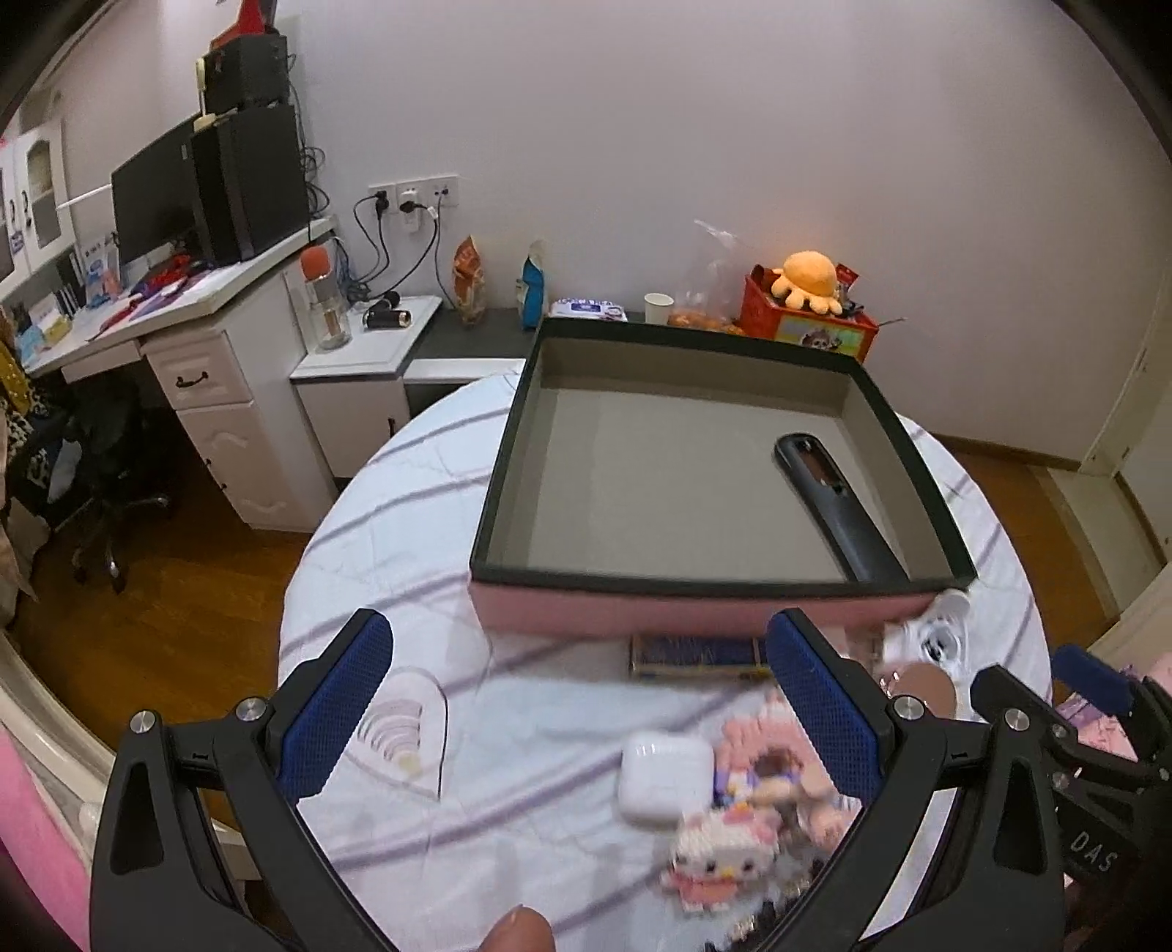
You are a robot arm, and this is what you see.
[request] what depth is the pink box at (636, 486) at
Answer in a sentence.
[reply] It's roughly 29.6 centimeters from the lens.
